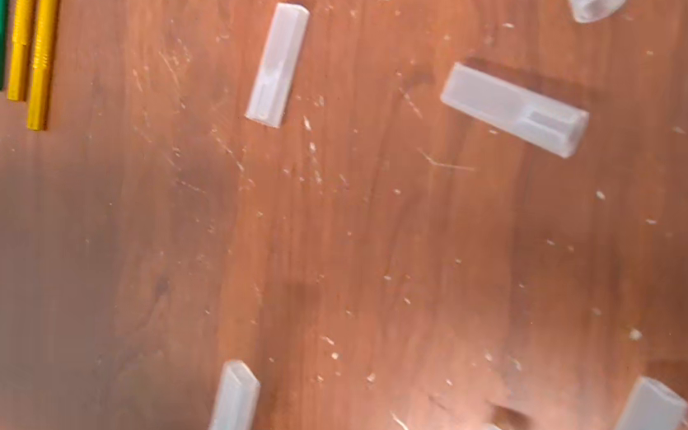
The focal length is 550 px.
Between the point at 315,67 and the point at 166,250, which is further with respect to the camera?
the point at 166,250

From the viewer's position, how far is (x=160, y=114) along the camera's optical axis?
0.233 meters

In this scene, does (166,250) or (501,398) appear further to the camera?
(166,250)

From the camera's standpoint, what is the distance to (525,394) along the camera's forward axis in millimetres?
162

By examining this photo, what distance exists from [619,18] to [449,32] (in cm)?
4.7

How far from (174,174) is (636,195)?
168 mm

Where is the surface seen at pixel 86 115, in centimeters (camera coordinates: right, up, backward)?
(-11.9, 4.2, -25.4)

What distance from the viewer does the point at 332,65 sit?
195 mm

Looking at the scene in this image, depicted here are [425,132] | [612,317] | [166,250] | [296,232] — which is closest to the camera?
[612,317]

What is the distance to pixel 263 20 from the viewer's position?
0.687 feet

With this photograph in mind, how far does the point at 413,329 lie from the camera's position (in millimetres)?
179

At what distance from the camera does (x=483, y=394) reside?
0.168 meters

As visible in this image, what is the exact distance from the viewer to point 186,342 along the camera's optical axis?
0.224 m

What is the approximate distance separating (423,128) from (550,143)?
1.61 inches

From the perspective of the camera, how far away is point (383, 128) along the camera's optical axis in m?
0.186

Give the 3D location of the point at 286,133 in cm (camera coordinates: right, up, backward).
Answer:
(-2.2, 2.8, -20.4)

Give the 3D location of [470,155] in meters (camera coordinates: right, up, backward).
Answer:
(0.038, 0.017, -0.172)

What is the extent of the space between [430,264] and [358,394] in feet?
0.162

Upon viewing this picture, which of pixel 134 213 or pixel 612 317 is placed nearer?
pixel 612 317

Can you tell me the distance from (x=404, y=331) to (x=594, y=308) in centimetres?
5.7

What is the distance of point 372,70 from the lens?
0.617 feet

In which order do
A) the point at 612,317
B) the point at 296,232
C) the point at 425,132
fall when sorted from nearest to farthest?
the point at 612,317
the point at 425,132
the point at 296,232

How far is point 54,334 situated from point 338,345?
0.513ft
